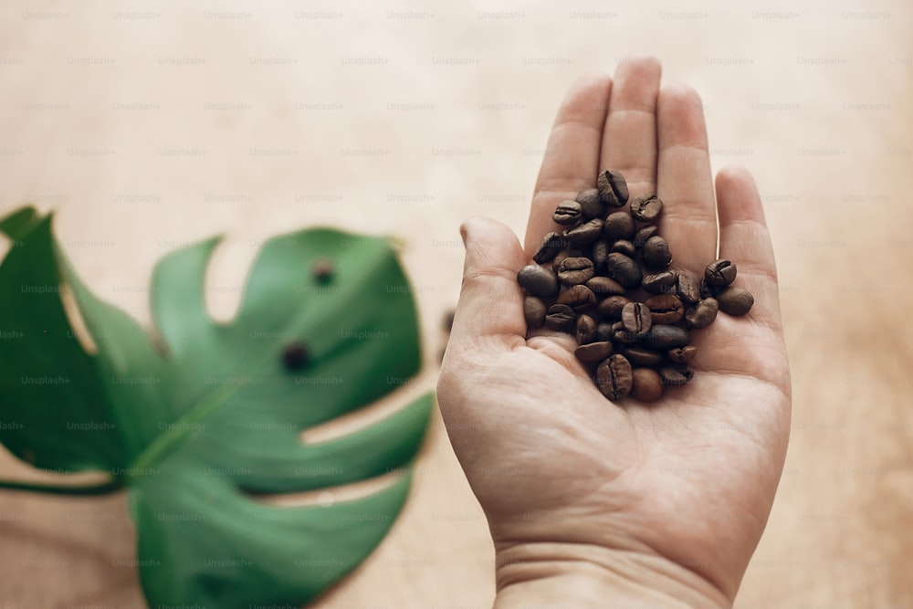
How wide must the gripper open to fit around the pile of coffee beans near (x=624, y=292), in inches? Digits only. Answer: 2.1
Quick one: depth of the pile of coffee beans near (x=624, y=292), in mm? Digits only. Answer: 271
